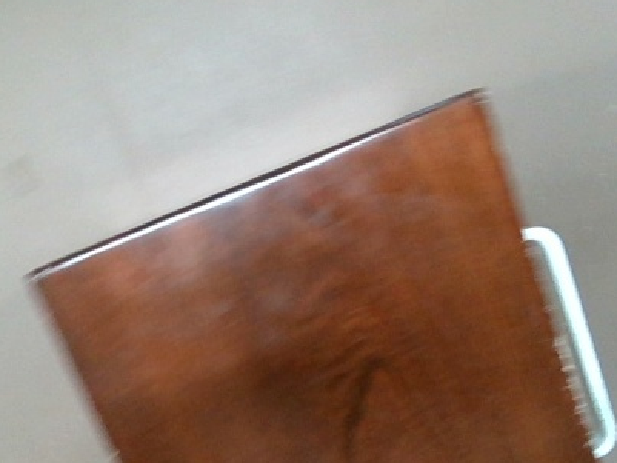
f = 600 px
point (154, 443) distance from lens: 0.321 metres
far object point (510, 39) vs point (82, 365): Point (510, 39)
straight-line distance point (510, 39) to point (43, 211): 0.421 metres
